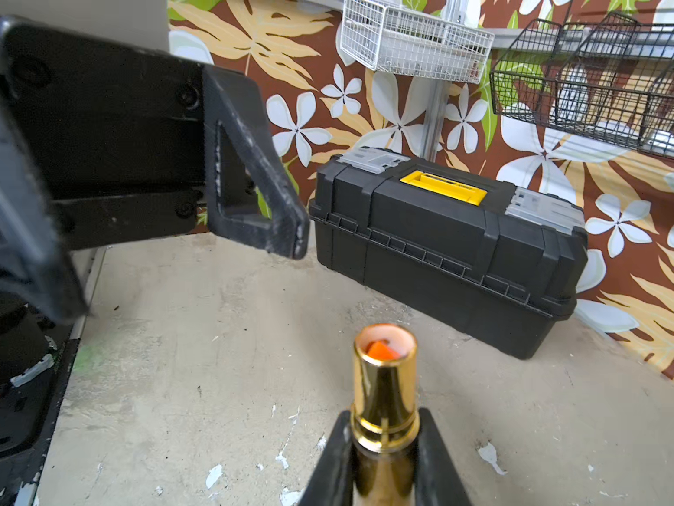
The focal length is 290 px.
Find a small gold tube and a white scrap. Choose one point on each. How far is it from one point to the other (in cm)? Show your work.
Small gold tube: at (383, 409), depth ≈ 7.2 cm
White scrap: at (487, 452), depth ≈ 31.6 cm
Offset in the image plane ≈ 19.8 cm
Depth offset = 31.6 - 7.2 = 24.4 cm
Straight-line distance = √(offset in the image plane² + depth offset²) = √(19.8² + 24.4²) = 31.4 cm
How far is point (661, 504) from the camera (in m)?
0.30
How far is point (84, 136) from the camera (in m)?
0.10
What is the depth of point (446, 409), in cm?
35.0
